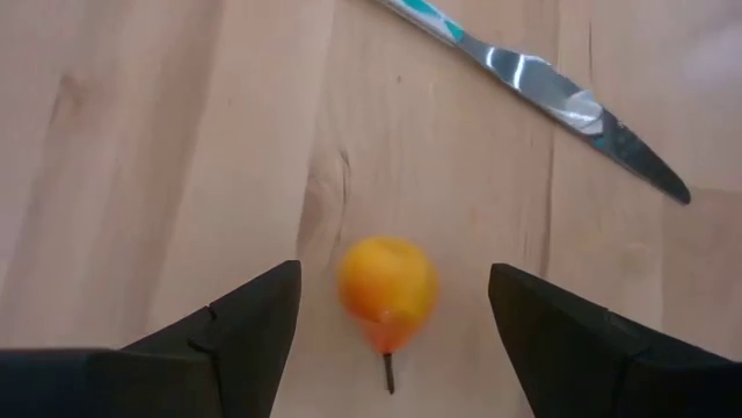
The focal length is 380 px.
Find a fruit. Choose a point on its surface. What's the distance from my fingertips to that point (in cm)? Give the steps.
Where the fingertips would meet: at (405, 276), depth: about 10.9 cm
Fruit: at (387, 276), depth: about 10.8 cm
Ahead = object depth - fingertip depth = 10.8 - 10.9 = -0.1 cm
Right of the fingertips: about -0.5 cm
Down from the fingertips: about 0.0 cm
Total distance = sqrt(ahead^2 + right^2 + down^2) = sqrt((-0.1)^2 + (-0.5)^2 + 0.0^2) = 0.5 cm
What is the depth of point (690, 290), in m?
0.14
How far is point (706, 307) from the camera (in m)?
0.14
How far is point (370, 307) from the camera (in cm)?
10.8
